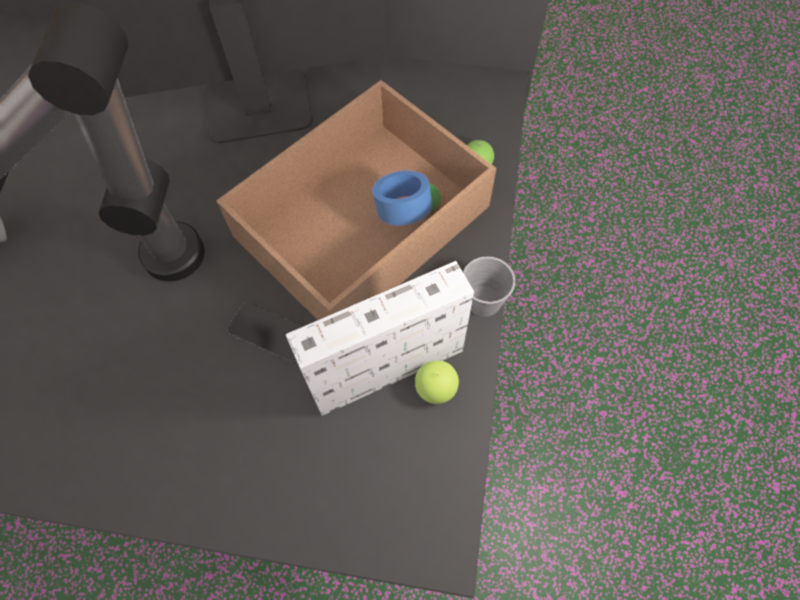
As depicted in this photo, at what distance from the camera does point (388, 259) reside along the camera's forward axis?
1.06 metres

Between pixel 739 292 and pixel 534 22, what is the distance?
3.669 feet

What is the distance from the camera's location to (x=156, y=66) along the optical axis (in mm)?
1222

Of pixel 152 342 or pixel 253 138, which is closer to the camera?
pixel 152 342

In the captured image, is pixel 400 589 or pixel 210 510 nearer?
pixel 210 510

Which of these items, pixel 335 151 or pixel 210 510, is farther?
pixel 335 151

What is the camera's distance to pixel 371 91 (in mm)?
1226

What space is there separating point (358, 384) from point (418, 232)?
0.28m

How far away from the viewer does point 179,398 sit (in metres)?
1.09

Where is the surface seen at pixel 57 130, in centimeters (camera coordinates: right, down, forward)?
(-72.7, -36.0, 135.2)

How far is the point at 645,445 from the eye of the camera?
5.650 feet

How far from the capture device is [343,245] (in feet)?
3.98

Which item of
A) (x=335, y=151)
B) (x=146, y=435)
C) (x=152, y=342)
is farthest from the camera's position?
(x=335, y=151)

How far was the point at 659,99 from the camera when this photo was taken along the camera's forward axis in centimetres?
225.7

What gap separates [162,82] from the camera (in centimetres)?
125.9

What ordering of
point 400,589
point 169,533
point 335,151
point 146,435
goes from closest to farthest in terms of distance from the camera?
point 169,533 < point 146,435 < point 335,151 < point 400,589

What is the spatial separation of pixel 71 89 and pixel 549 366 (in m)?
1.42

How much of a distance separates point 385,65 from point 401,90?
0.08m

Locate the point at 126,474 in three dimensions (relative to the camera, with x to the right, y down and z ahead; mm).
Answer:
(-444, 283, 1033)

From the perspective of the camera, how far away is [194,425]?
3.498ft

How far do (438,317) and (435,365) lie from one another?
13.6 centimetres

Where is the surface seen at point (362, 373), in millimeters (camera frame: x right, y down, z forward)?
(-58, 114, 985)

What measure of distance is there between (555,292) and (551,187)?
1.274 feet
